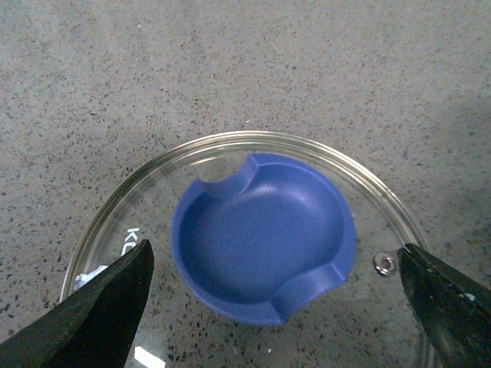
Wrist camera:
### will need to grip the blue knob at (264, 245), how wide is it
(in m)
0.057

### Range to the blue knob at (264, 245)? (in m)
0.101

